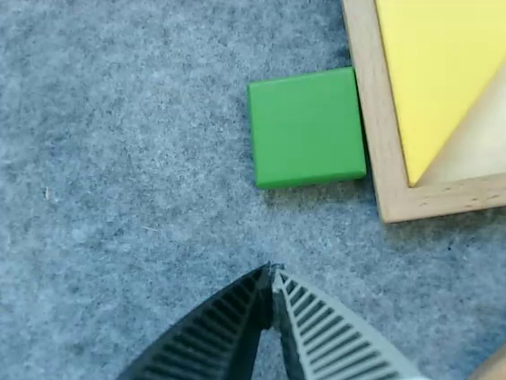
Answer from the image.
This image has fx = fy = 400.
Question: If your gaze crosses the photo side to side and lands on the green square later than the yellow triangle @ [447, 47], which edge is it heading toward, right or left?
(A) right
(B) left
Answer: B

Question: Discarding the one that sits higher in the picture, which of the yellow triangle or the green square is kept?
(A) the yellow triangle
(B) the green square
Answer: B

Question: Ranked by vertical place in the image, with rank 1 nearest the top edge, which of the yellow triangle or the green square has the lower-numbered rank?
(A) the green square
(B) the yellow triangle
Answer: B

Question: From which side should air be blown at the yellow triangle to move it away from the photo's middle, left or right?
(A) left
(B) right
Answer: A

